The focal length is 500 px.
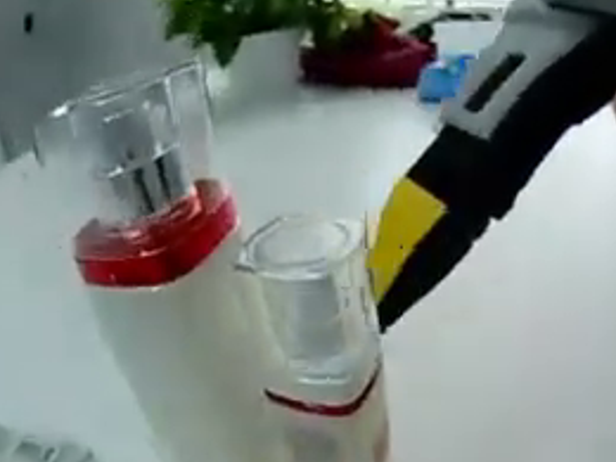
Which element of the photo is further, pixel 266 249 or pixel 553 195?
pixel 553 195

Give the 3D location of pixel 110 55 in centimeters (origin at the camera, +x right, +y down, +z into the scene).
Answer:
(-110.4, -104.4, 256.4)

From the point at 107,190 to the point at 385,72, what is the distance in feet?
2.64

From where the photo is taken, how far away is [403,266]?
146mm

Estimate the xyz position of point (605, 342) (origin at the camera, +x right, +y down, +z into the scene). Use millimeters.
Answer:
(163, 53, 237)

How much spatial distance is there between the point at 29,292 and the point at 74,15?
268.5 cm

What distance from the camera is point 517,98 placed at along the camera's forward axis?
5.45 inches

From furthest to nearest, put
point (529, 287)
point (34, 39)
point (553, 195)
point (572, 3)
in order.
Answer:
1. point (34, 39)
2. point (553, 195)
3. point (529, 287)
4. point (572, 3)

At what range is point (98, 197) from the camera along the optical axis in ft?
0.37

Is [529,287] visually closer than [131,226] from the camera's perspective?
No

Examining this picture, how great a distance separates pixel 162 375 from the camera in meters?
0.13

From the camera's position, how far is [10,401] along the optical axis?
26.9 cm

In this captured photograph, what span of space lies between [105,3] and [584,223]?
9.068ft

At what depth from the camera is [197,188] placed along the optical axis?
5.04 inches

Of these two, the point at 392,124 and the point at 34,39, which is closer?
the point at 392,124

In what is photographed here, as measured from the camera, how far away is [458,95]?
0.15 metres

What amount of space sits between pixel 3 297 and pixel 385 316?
393 mm

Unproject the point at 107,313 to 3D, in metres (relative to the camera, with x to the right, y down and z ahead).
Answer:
(-0.053, 0.019, 0.125)

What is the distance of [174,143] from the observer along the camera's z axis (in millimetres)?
119

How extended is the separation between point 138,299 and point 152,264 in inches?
0.43

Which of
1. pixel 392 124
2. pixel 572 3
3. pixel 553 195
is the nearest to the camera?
pixel 572 3

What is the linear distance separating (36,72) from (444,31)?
273.9 centimetres

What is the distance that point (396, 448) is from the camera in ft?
0.65
